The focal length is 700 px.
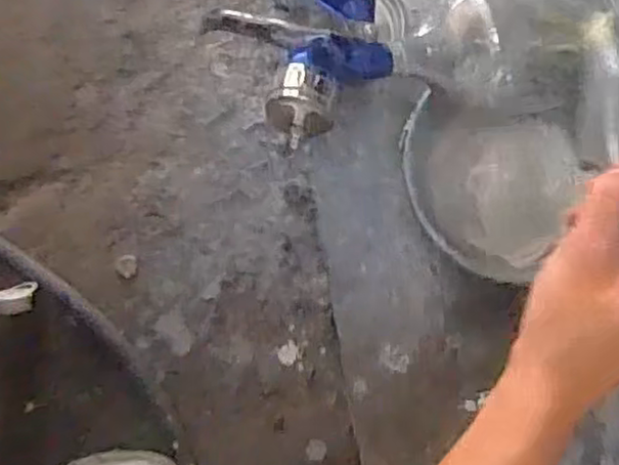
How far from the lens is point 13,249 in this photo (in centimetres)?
67.9

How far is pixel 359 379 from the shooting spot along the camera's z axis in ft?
1.837

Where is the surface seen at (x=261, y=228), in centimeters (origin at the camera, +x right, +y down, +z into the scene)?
(-4.3, -0.4, 65.3)

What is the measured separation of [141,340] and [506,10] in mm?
421

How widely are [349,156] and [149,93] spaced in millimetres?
227

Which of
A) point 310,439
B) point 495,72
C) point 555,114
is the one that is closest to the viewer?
point 495,72

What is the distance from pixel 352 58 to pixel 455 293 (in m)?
0.218

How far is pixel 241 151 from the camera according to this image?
67.1 cm

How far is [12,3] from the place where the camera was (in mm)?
719

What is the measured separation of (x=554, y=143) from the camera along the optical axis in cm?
52.2

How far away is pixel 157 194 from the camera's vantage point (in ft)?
2.214

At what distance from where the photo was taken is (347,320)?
0.570m

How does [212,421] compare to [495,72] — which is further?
[212,421]

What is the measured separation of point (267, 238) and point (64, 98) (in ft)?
0.797

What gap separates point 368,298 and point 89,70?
1.191 feet

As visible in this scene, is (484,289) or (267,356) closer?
(484,289)

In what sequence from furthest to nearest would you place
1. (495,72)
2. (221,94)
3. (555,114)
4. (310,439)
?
(221,94) > (310,439) > (555,114) > (495,72)

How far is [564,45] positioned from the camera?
1.286ft

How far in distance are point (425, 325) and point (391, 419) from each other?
0.249 feet

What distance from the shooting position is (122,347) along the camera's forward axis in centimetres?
63.9

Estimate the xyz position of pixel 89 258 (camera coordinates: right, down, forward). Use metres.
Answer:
(-0.197, 0.022, 0.668)

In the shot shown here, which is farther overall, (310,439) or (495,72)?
(310,439)

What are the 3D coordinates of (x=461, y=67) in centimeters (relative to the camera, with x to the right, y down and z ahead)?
(8.9, -9.7, 39.7)
